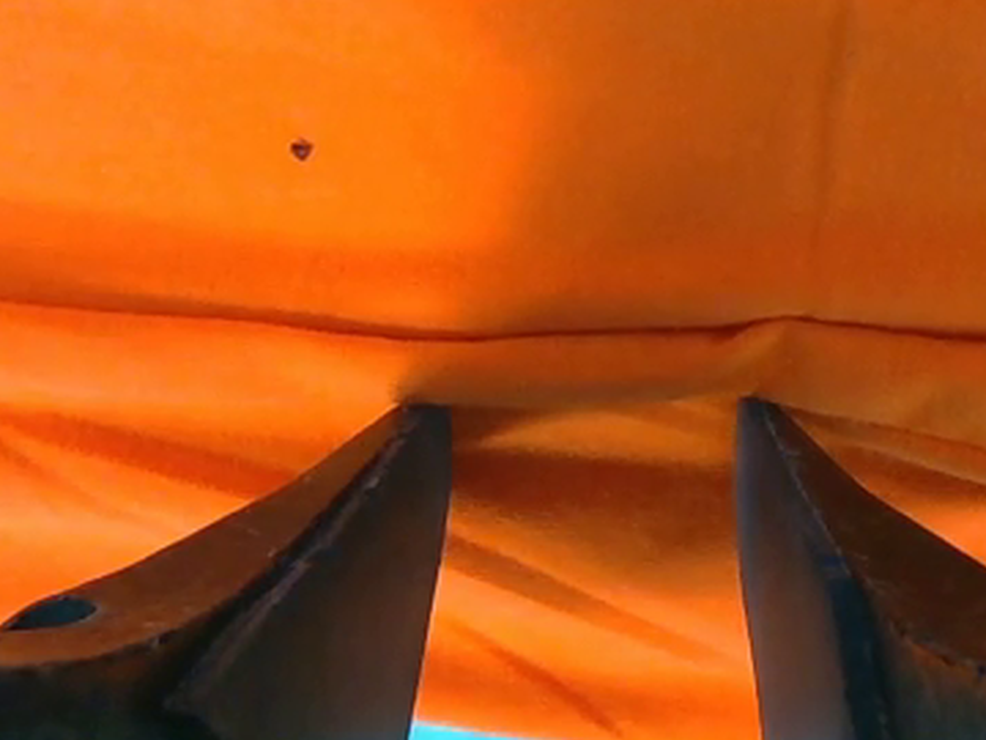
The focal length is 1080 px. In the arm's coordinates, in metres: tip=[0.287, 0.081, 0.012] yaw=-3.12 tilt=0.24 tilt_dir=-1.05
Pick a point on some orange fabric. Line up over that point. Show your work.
Orange fabric: at (938, 45)
Spot straight below the gripper: (588, 421)
Offset right in the image ≈ 0.039 m
Offset up in the image ≈ 0.055 m
Image right, in the arm's axes = (cos(yaw), sin(yaw)) = (cos(-3.12), sin(-3.12)) = (-1.000, -0.022)
Image up, in the arm's axes = (-sin(yaw), cos(yaw)) = (0.022, -1.000)
Move = offset right × image right + offset up × image up = 0.039 × (-1.000, -0.022) + 0.055 × (0.022, -1.000) = (-0.038, -0.056) m
New position = tip + move = (0.287, 0.081) + (-0.038, -0.056) = (0.249, 0.025) m
Length of the move = √((-0.038)² + (-0.056)²) = 0.068 m
Lined up before the move (within 0.02 m)? 0.068 ≥ 0.02, so no
